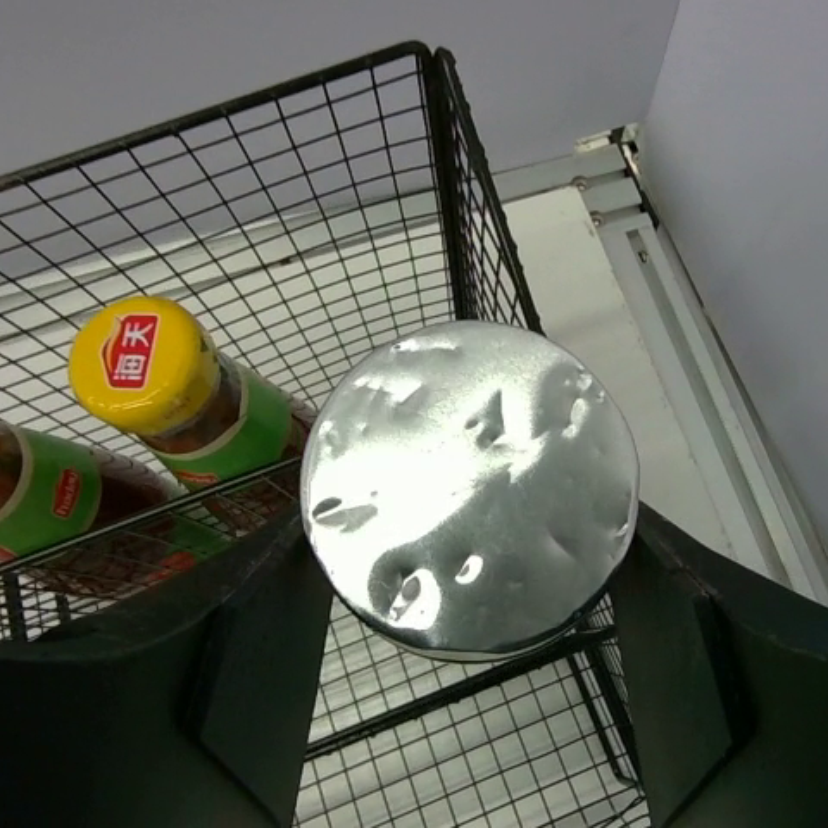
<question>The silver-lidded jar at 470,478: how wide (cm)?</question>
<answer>~5.6 centimetres</answer>
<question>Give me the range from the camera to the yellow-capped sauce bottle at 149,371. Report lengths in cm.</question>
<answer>~15.6 centimetres</answer>
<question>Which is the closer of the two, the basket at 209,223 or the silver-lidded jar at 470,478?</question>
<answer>The silver-lidded jar</answer>
